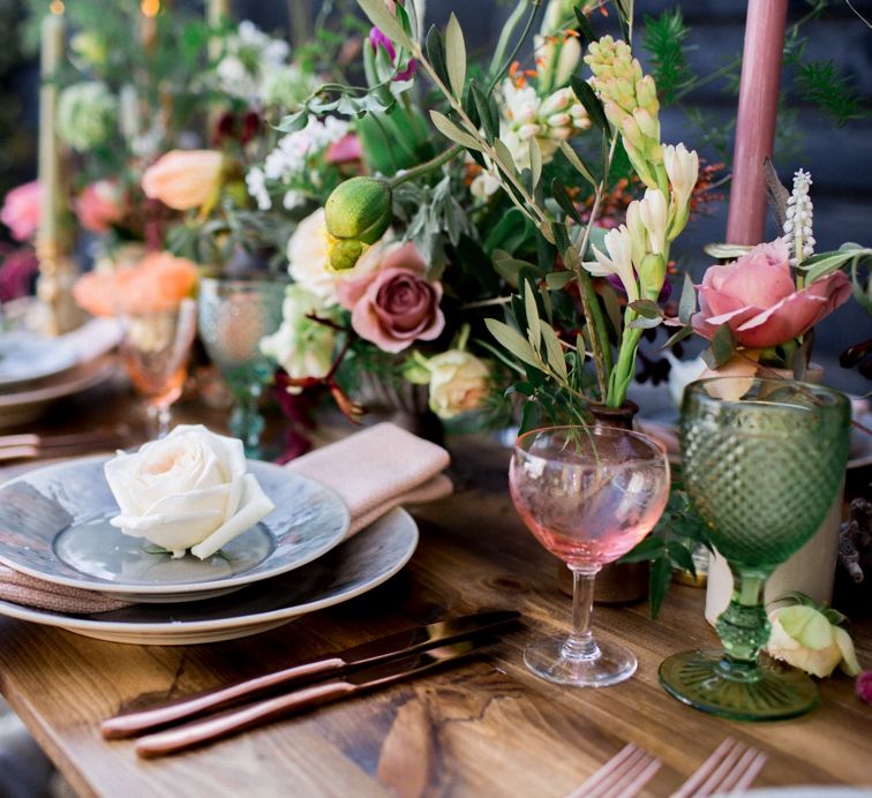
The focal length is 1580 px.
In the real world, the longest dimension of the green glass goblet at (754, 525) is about 6.4 inches.
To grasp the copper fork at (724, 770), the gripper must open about 0.8 inches.
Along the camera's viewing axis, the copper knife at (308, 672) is 30.4 inches out.
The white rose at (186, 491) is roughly 3.6 inches across.
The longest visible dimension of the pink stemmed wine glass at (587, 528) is 5.0 inches.
